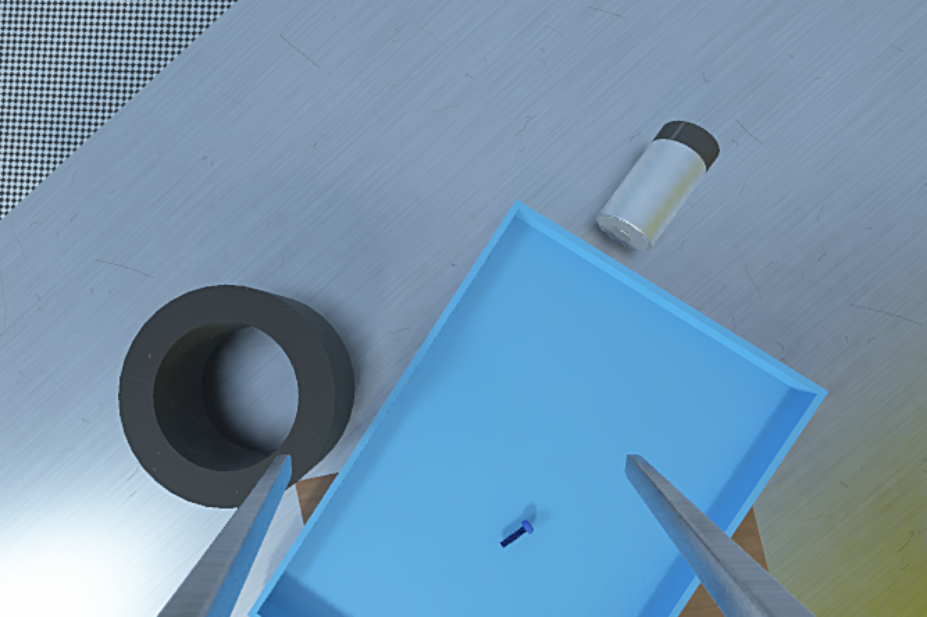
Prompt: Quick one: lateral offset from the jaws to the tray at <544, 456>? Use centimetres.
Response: 6.2 to the right

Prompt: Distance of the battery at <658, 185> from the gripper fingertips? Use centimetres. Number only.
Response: 20.4

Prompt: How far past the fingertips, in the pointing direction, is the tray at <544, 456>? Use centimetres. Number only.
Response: 14.6

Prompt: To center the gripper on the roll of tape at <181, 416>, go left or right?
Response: left

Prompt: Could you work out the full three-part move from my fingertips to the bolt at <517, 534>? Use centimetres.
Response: 4.6 to the right, then 12.1 down, then 12.9 forward

